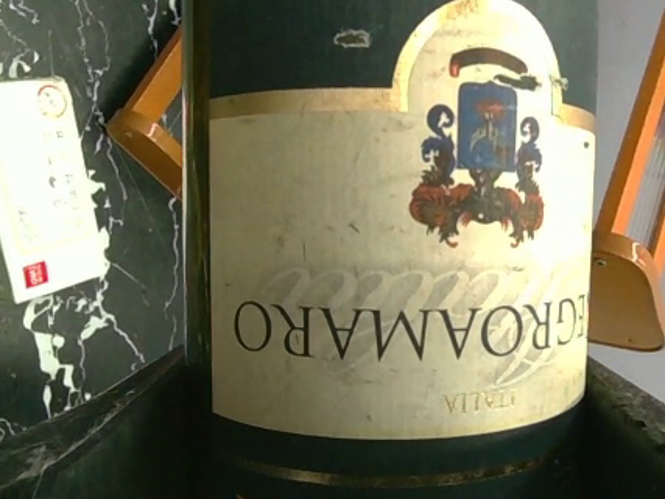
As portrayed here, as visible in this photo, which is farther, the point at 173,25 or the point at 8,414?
the point at 173,25

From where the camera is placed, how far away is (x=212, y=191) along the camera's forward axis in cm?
10.4

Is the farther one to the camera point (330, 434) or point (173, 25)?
point (173, 25)

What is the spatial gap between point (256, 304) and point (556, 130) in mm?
51

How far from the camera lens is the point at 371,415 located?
0.305 ft

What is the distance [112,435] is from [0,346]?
0.341 m

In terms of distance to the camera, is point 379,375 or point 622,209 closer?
point 379,375

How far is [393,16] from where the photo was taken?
0.091m

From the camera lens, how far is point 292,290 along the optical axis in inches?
3.76

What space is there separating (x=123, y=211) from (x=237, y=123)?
1.197 ft

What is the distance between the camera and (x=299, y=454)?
3.78 inches

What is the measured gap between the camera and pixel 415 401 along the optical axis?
0.093 meters

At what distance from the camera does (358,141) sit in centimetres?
9.2

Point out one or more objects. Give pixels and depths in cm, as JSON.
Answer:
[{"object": "labelled bottle", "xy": [401, 262], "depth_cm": 9.2}]

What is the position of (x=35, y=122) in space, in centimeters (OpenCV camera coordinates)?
(-15.0, -6.4, 35.7)

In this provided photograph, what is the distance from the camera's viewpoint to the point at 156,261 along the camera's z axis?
1.532ft

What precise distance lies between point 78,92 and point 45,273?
0.372 feet

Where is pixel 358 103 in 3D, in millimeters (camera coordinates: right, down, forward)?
(4, -20, 92)
